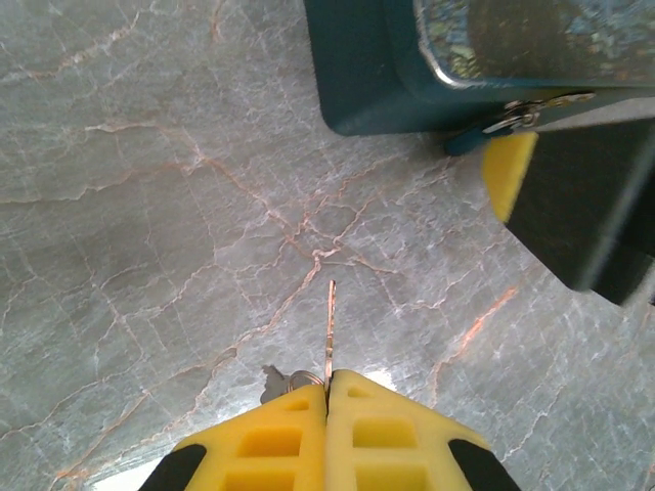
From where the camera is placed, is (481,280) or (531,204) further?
(481,280)

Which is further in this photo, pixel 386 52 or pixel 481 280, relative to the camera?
pixel 481 280

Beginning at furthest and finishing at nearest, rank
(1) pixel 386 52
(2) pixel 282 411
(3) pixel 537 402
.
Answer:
(3) pixel 537 402 > (1) pixel 386 52 > (2) pixel 282 411

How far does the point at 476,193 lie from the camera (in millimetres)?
231

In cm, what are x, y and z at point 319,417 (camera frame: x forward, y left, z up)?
(7.3, 0.0, -3.1)

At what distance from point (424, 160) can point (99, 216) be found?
0.156m

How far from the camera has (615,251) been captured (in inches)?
5.11

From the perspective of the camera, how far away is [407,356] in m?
0.208

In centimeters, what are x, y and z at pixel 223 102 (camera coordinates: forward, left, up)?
(16.7, 4.1, 6.0)

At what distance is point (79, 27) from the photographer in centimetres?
14.4

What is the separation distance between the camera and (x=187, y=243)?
6.32 inches

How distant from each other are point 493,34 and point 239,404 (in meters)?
0.169

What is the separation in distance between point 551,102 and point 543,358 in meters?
0.166

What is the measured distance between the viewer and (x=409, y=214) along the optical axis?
0.209 m

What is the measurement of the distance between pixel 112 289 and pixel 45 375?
0.036 m

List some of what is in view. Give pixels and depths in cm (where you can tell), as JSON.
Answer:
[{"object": "key", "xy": [331, 327]}, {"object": "teal padlock", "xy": [468, 140], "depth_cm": 20.9}]

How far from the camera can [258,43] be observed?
6.85 inches

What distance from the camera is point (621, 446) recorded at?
11.57 inches
